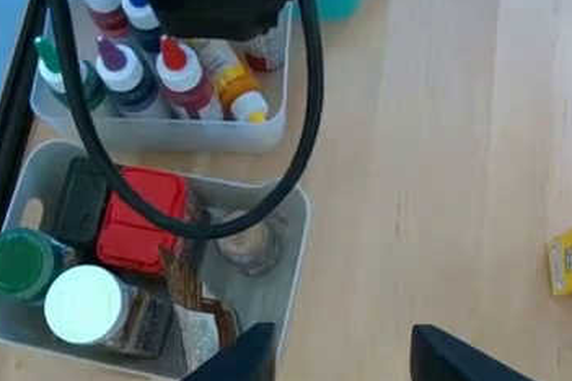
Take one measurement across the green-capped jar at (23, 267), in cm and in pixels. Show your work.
Physical size ≈ 4.1 cm
Edges: (7, 296), (43, 232)
Size in pixels = √((43 - 7)² + (296 - 232)²) = 73 px
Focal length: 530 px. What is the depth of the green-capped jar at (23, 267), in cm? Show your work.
Depth = focal length × physical size / size in pixels = 530 × 4.1 / 73 = 29.8 cm
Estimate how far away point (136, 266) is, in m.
0.330
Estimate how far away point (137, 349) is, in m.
0.340
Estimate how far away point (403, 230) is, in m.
0.409
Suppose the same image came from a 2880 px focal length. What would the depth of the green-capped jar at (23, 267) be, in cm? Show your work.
Depth = focal length × physical size / size in pixels = 2880 × 4.1 / 73 = 161.8 cm
